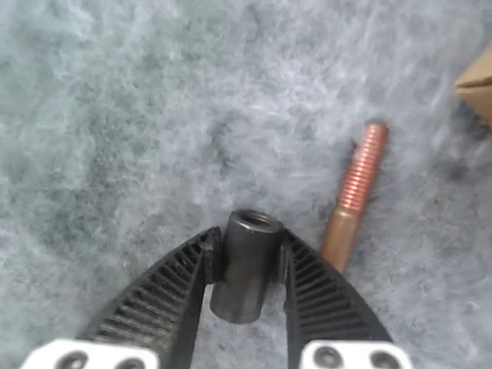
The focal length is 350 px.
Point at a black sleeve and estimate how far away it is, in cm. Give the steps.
Location: (244, 269)
Edge pixels: (236, 323), (259, 211)
Size in the image = sqrt((259 - 236)^2 + (323 - 211)^2) = 114 px
Real size ≈ 3.8 cm
Depth = focal length * real size / size in the image = 350 * 3.8 / 114 = 11.7 cm
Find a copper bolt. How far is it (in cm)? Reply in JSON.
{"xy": [354, 196], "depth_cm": 11.1}
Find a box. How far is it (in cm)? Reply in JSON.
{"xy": [478, 81], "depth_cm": 9.5}
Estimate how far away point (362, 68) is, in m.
0.110
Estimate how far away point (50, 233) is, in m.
0.129
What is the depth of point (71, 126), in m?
0.122
